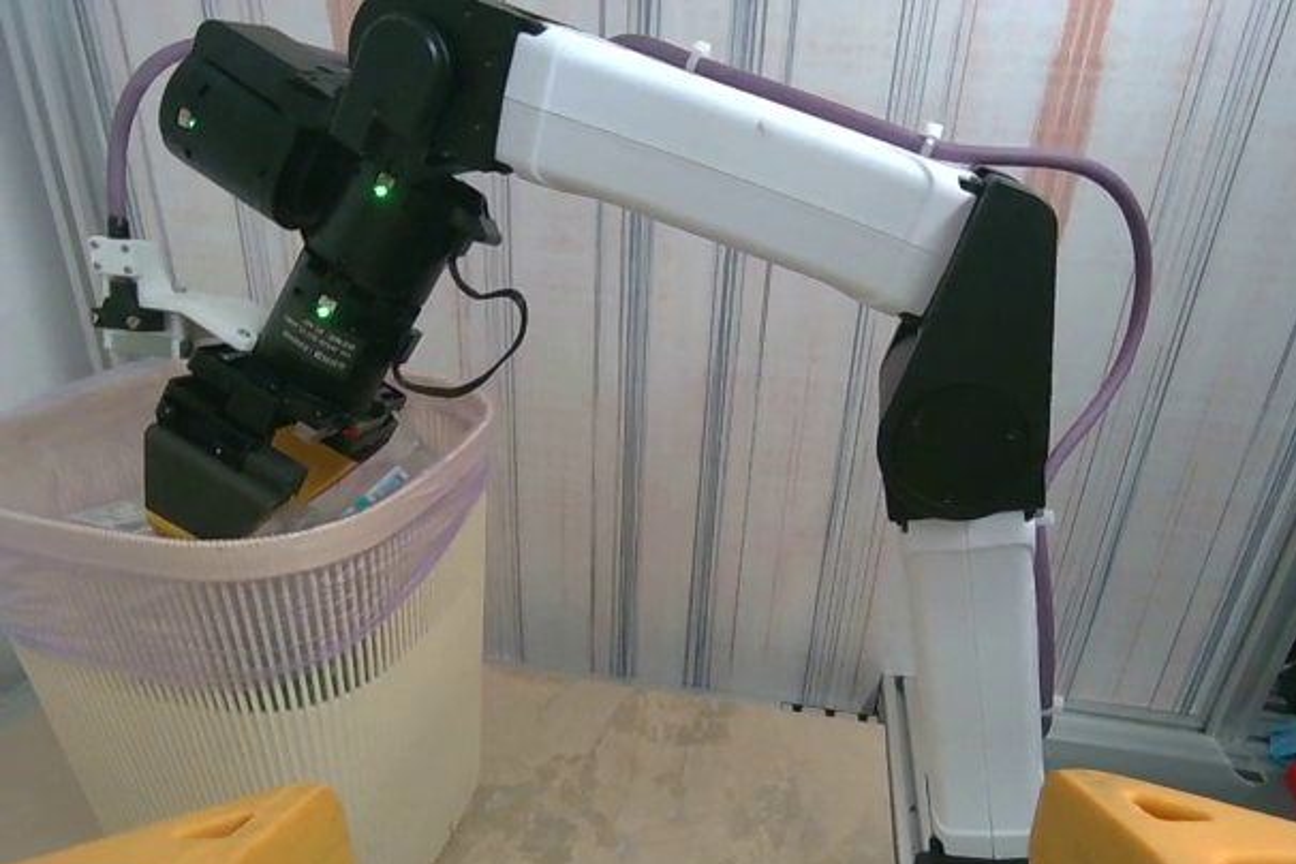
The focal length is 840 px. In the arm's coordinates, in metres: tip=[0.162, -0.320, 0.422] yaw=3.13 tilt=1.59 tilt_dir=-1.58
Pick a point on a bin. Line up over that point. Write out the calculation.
Bin: at (257, 706)
Spot straight below the gripper: below the picture
Gap right in the picture ≈ -0.197 m
Gap up in the picture ≈ 0.253 m
Picture right, in the arm's axes = (cos(yaw), sin(yaw)) = (cos(3.13), sin(3.13)) = (-1.000, 0.012)
Picture up, in the arm's axes = (-sin(yaw), cos(yaw)) = (-0.012, -1.000)
Move = gap right × picture right + gap up × picture up = -0.197 × (-1.000, 0.012) + 0.253 × (-0.012, -1.000) = (0.194, -0.255) m
Goal = tip + move = (0.162, -0.320) + (0.194, -0.255) = (0.356, -0.575) m
Length of the move = √(0.194² + (-0.255)²) = 0.320 m
Lined up already (within 0.02 m)? 0.320 ≥ 0.02, so no
